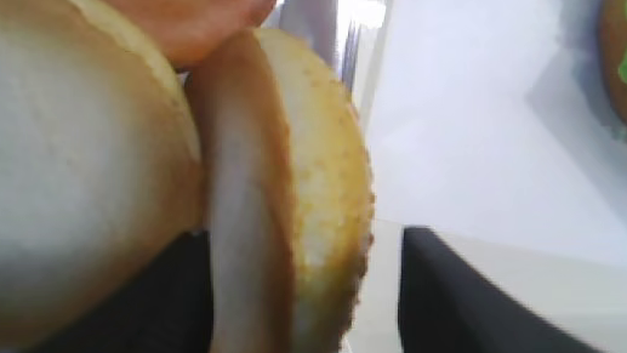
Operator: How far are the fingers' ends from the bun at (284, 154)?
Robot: ~0.031 metres.
